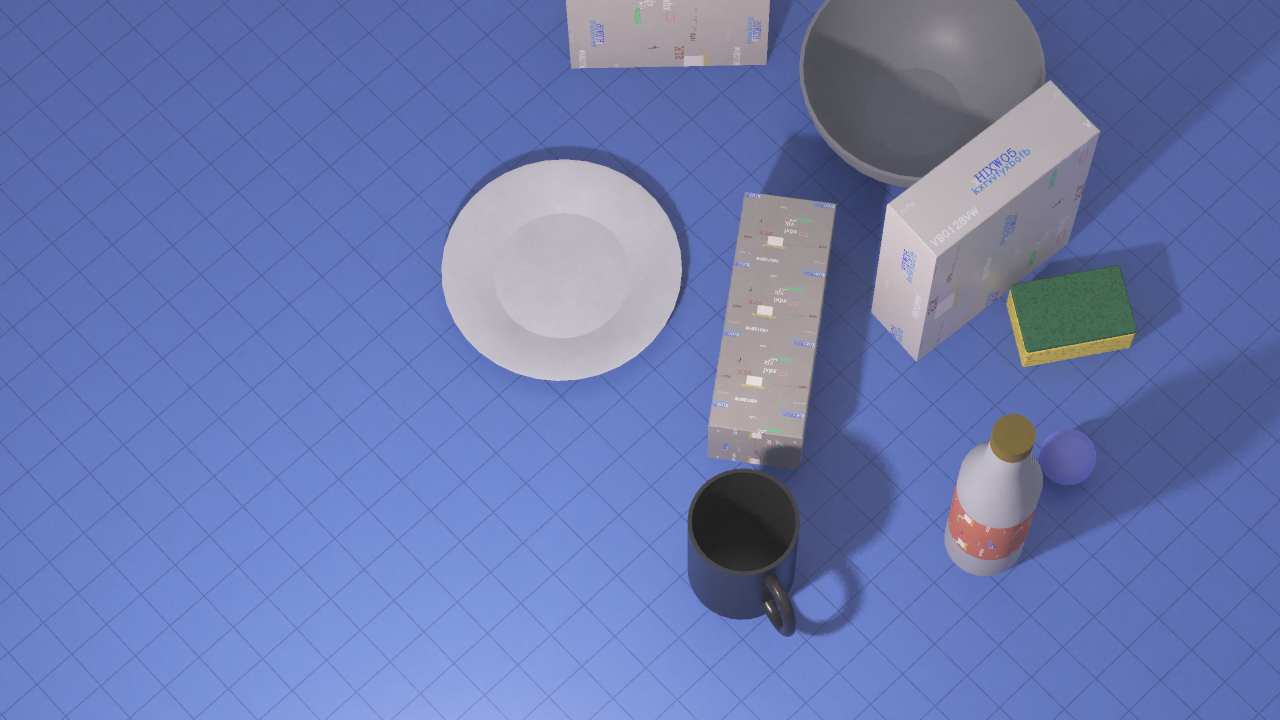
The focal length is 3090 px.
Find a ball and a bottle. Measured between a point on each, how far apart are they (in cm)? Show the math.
Ball: at (1067, 457), depth ≈ 231.9 cm
Bottle: at (995, 499), depth ≈ 218.6 cm
Gap across the image ≈ 7.4 cm
Depth gap = 231.9 − 218.6 = 13.3 cm
Straight-line distance = √(gap across the image² + depth gap²) = √(7.4² + 13.3²) = 15.2 cm
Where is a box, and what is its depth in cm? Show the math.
Location: (771, 331)
Opposite edges: (751, 462), (789, 197)
Size in the image = √((789 − 751)² + (462 − 197)²) = 268 px
Real size ≈ 20.6 cm
Distance = focal length × real size / size in the image = 3090 × 20.6 / 268 = 237.5 cm
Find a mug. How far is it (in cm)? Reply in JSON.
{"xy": [744, 540], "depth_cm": 233.8}
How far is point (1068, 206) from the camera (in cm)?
234.0
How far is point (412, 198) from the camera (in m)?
2.450
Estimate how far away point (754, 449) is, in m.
2.333
